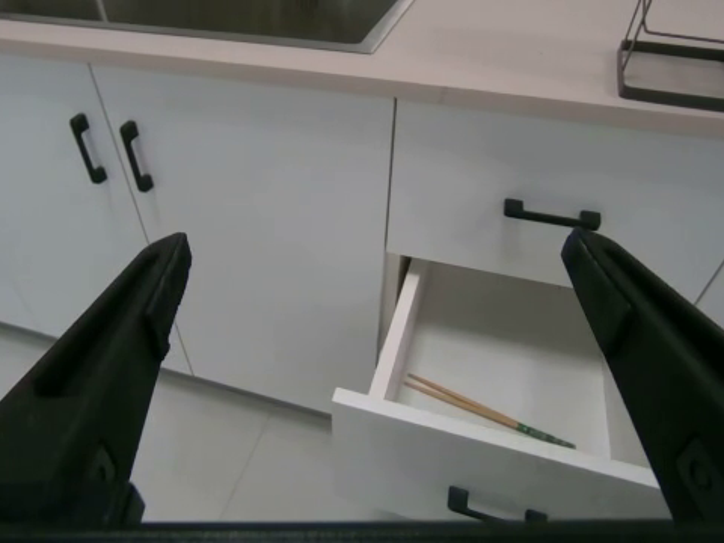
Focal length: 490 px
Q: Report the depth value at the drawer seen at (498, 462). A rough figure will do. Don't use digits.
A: Eighteen inches.
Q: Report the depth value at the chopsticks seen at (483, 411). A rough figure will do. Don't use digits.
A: Twenty-seven inches.
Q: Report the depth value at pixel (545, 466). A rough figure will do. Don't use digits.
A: Eighteen inches.
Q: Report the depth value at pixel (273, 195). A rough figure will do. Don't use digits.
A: Twenty-five inches.
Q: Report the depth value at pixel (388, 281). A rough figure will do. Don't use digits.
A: Twenty-seven inches.
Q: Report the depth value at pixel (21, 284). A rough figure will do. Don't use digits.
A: Thirty-seven inches.
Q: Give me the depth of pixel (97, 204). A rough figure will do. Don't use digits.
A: Twenty-nine inches.
